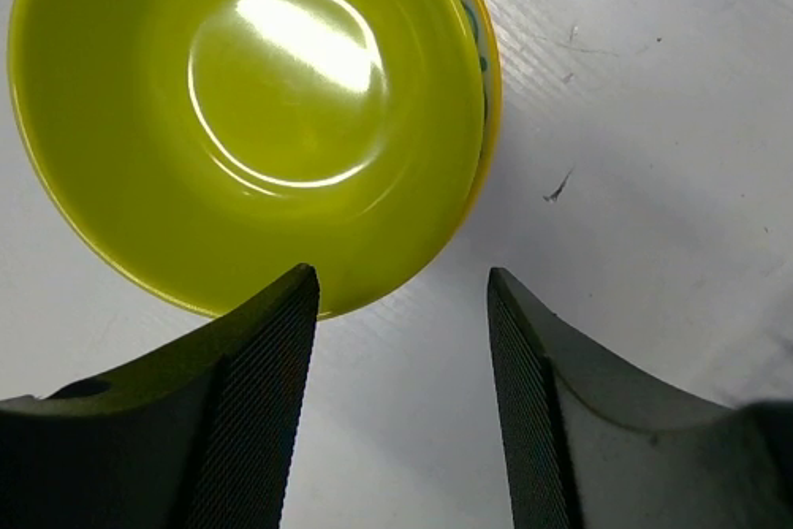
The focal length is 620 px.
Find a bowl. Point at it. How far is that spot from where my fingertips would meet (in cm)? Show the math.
Where the fingertips would meet: pixel (400, 279), depth ≈ 14.9 cm
Bowl: pixel (246, 54), depth ≈ 18.0 cm
Ahead = object depth − fingertip depth = 18.0 − 14.9 = 3.1 cm
Right of the fingertips ≈ -4.6 cm
Down from the fingertips ≈ -6.1 cm
Distance = √(ahead² + right² + down²) = √(3.1² + (-4.6)² + (-6.1)²) = 8.2 cm
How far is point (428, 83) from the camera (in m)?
0.180
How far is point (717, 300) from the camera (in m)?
0.231
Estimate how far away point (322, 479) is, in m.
0.257
